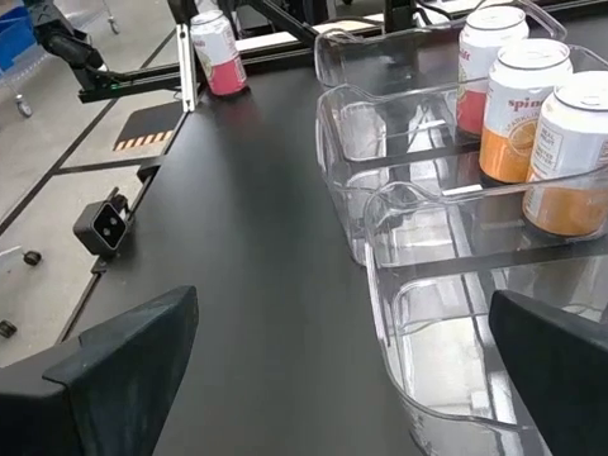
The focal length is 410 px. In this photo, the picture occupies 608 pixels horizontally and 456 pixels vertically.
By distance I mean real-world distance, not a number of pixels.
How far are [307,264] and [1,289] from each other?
1.922 metres

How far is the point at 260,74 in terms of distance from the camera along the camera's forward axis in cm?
76.3

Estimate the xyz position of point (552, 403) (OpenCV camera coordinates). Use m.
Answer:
(0.051, 0.036, 0.083)

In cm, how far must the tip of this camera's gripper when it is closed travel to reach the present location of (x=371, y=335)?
23.7

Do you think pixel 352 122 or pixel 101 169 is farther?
pixel 101 169

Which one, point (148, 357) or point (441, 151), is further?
point (441, 151)

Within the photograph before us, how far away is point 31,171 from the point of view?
2548 millimetres

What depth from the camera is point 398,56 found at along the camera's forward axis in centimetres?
65.9

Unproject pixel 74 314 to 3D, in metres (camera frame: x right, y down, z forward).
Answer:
(-0.234, 0.088, 0.417)

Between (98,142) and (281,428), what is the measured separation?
2.752 metres

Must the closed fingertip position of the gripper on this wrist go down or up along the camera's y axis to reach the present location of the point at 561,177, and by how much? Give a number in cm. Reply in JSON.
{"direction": "up", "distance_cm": 5.6}

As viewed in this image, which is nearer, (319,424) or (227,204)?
(319,424)

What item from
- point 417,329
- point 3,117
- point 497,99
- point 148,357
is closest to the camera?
point 148,357

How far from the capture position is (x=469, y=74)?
1.422ft

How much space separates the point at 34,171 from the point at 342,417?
2852 mm

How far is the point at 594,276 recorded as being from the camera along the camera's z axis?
323 mm

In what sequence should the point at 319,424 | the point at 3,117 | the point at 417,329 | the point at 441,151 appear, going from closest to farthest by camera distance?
the point at 319,424
the point at 417,329
the point at 441,151
the point at 3,117

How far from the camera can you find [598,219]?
33.6 cm

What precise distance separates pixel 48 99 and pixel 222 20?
348.7cm

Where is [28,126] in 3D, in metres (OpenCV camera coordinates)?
(-2.083, -0.770, 3.101)

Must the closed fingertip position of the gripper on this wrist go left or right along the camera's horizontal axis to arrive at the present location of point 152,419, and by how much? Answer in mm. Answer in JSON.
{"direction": "left", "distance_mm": 42}

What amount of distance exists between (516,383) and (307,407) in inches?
9.07

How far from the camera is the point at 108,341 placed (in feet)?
0.236

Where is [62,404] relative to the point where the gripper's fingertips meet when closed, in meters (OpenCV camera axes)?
(-0.045, 0.006, -0.052)

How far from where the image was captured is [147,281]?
16.91 inches

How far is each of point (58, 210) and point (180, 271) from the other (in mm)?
2072

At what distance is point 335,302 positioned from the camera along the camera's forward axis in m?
0.362
